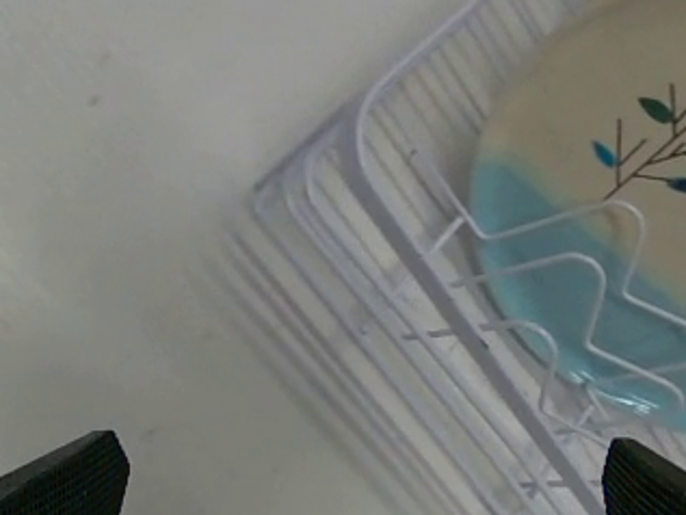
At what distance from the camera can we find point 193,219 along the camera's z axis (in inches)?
12.35

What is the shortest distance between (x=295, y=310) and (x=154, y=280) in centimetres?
5.6

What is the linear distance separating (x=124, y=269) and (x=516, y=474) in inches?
7.84

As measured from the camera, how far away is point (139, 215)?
304 millimetres

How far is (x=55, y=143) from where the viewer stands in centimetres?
29.2

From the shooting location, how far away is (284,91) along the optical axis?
33.9 centimetres

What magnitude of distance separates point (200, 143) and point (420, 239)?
103mm

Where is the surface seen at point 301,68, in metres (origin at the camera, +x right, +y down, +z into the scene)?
(-0.016, -0.074, 0.344)

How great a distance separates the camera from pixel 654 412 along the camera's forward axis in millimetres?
363

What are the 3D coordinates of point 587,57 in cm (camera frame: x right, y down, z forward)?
(8.4, -6.8, 29.3)

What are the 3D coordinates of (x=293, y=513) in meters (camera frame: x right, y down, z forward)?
(-0.019, 0.099, 0.319)

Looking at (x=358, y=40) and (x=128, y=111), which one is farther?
(x=358, y=40)

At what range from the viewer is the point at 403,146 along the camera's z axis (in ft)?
1.201

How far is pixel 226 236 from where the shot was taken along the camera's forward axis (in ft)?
1.047

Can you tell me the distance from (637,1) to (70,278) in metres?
0.206

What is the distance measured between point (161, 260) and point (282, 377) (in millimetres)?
63

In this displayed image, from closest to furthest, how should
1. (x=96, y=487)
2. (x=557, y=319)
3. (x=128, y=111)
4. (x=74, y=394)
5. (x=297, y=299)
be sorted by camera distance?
(x=96, y=487) < (x=74, y=394) < (x=128, y=111) < (x=297, y=299) < (x=557, y=319)

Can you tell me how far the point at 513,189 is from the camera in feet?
1.093

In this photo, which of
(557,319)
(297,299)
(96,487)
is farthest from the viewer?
(557,319)

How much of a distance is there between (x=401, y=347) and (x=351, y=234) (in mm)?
52

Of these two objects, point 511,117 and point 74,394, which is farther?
point 511,117

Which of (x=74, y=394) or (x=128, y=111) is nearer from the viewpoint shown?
(x=74, y=394)

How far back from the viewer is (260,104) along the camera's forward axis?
13.13 inches
